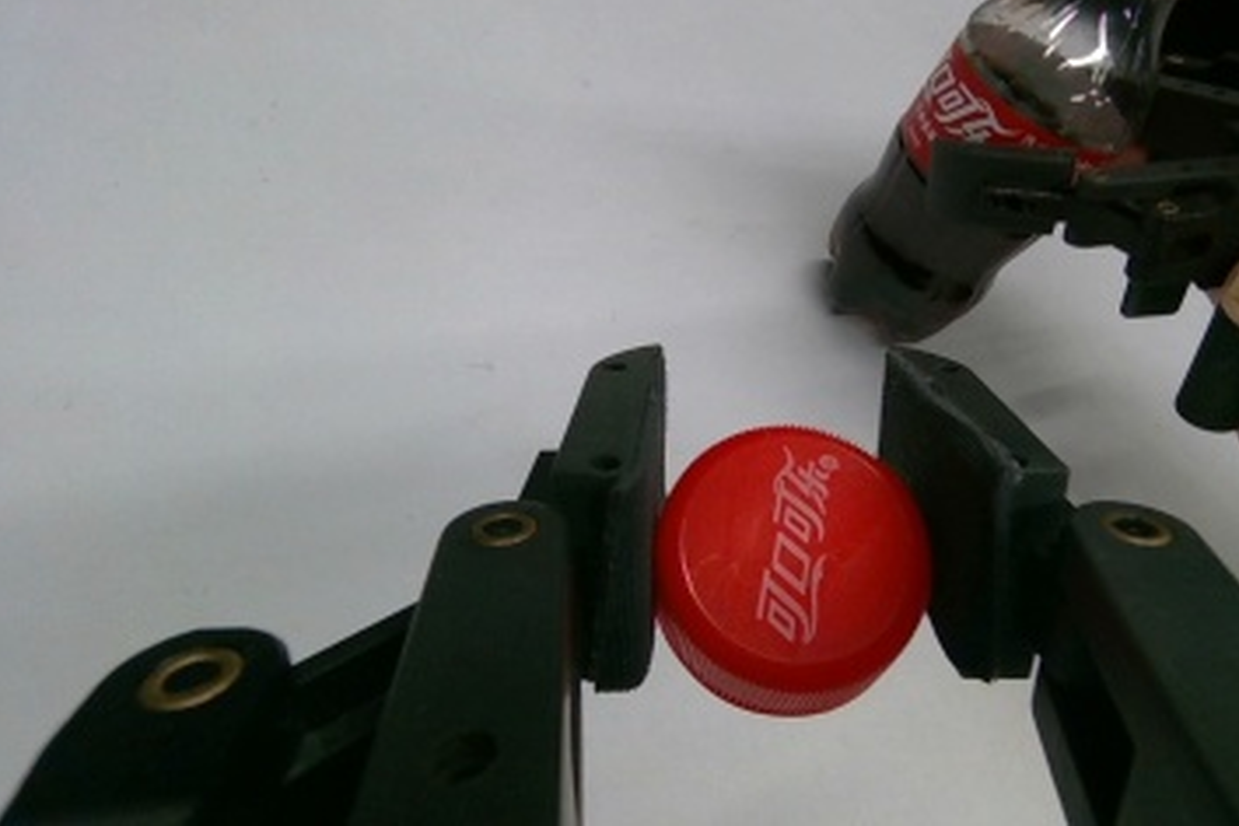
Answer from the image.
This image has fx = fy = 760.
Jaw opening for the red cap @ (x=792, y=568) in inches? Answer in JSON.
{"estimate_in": 1.2}
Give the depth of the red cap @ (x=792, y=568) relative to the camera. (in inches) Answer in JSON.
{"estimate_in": 3.3}
